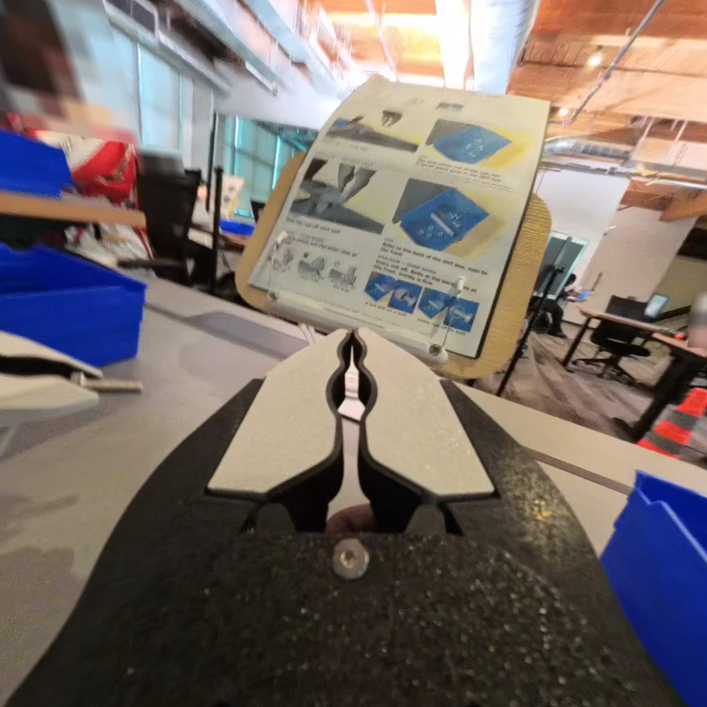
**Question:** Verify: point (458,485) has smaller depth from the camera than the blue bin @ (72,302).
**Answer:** Yes.

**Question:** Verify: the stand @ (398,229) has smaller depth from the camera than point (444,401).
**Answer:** No.

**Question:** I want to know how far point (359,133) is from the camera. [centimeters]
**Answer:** About 40.1 cm.

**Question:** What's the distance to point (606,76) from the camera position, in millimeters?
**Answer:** About 2873 mm.

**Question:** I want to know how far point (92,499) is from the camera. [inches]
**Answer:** About 8.5 in.

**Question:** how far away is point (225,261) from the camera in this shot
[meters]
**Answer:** About 3.500 m.

